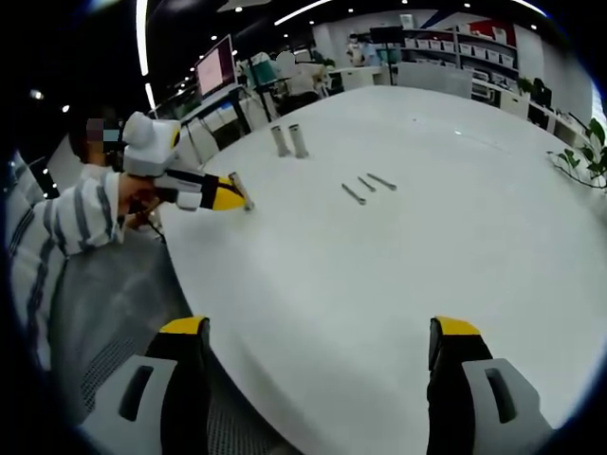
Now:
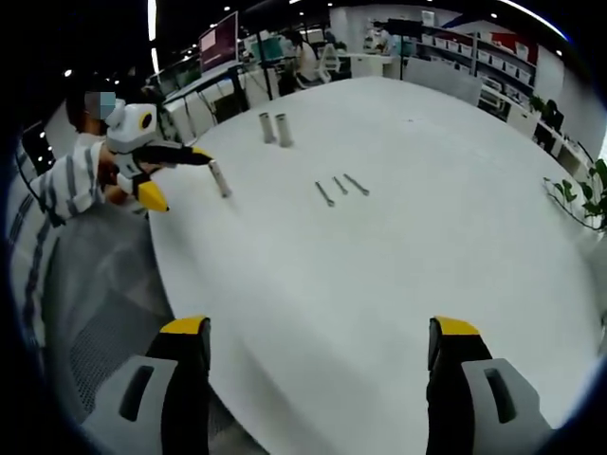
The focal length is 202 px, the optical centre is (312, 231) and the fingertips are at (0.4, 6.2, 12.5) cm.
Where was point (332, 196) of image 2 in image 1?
[362, 195]
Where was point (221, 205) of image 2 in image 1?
[246, 218]
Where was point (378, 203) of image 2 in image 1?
[404, 198]
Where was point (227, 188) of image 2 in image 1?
[249, 200]
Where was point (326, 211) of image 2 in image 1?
[358, 210]
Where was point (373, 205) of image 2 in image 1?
[400, 200]
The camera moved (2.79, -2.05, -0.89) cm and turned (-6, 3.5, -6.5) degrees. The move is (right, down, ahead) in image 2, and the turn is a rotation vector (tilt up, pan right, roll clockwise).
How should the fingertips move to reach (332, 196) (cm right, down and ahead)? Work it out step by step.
In image 1: (362, 195)
Lens distortion: small
Without the rotation = (362, 195) rotated by (6, -3.5, 6.5) degrees = (355, 179)
Parallax in x = 355 - 332 = 23 px
Pixels from centre = 355 - 312 = 43 px
Depth = (focal length · move right - pixels from centre · move ahead) / parallax = (202 · 2.79 - 43 · (-0.89)) / 23 = (563.58 - (-38.27)) / 23 = 601.85 / 23 = 26.2 cm
Right of the camera ≈ 2.6 cm
Down from the camera ≈ -4.7 cm
Offset = (right, down, depth) - fingertips = (2.6, -4.7, 26.2) - (0.4, 6.2, 12.5) = (2.2, -10.9, 13.7) cm
Between the fingers? no
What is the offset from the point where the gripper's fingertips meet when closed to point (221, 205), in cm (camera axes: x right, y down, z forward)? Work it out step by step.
In image 1: (246, 218)
Lens distortion: too large to triangulate
Estimated depth ≈ 28.2 cm
Right of the camera ≈ -13.9 cm
Down from the camera ≈ -4.0 cm
Offset = (right, down, depth) - fingertips = (-13.9, -4.0, 28.2) - (0.4, 6.2, 12.5) = (-14.3, -10.2, 15.7) cm
Between the fingers? no
